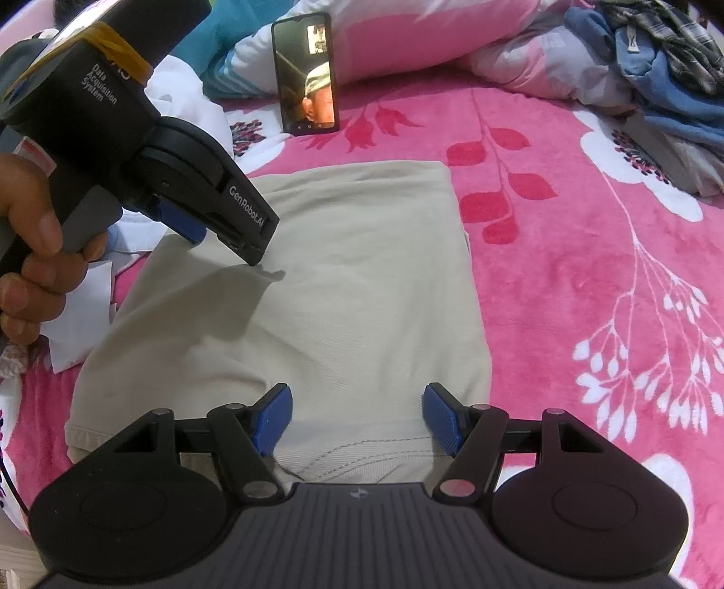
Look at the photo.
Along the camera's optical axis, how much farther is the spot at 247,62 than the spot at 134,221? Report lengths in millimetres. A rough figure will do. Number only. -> 67
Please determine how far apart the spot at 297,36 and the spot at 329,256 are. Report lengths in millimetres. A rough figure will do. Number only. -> 305
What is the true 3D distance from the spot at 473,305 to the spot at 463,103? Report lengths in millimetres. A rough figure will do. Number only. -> 333
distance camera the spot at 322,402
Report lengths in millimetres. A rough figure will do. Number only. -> 161
